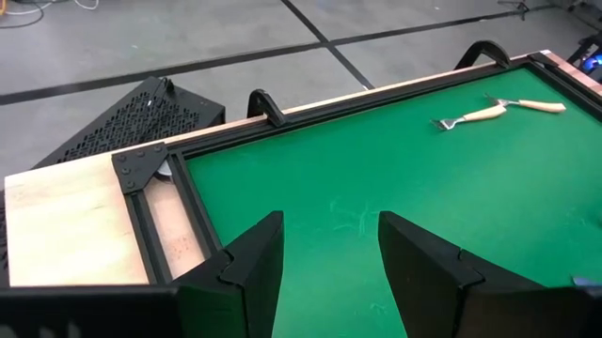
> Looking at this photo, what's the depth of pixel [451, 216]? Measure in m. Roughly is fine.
0.43 m.
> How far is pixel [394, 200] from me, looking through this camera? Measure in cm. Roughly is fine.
43 cm.
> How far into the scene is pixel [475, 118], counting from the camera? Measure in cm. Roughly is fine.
58 cm.
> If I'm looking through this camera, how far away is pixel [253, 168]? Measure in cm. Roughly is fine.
42 cm.
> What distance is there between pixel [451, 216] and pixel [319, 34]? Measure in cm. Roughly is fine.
220 cm.
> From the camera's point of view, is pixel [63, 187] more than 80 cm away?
No.
